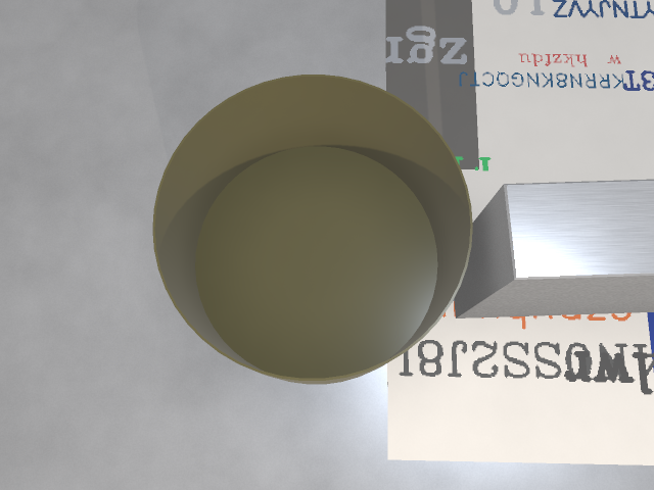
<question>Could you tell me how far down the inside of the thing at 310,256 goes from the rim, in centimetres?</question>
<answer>7.7</answer>
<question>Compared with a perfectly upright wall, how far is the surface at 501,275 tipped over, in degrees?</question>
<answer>0</answer>
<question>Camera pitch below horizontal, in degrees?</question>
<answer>76</answer>
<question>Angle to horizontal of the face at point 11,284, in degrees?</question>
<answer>0</answer>
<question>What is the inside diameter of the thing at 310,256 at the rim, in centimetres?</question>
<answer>13.4</answer>
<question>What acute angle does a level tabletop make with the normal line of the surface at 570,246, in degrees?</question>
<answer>90</answer>
